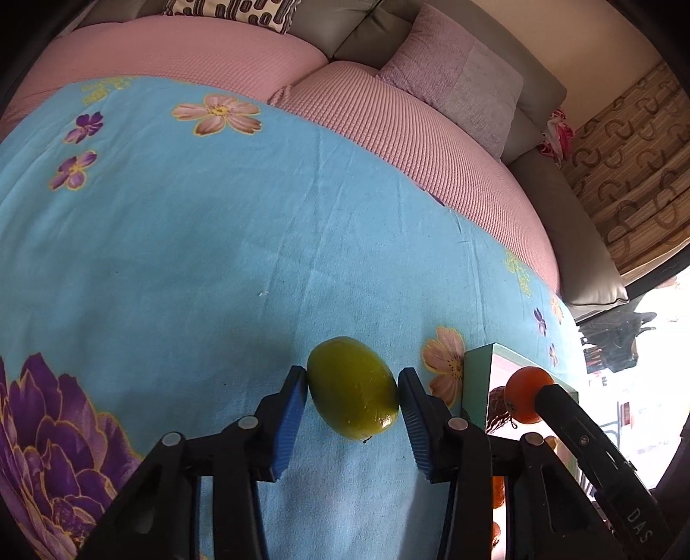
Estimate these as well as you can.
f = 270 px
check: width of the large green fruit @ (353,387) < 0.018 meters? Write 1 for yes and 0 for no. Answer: 0
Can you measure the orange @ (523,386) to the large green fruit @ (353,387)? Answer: around 0.097 meters
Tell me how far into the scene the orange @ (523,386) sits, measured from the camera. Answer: around 0.120 meters
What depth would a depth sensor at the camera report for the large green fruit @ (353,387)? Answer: around 0.108 meters
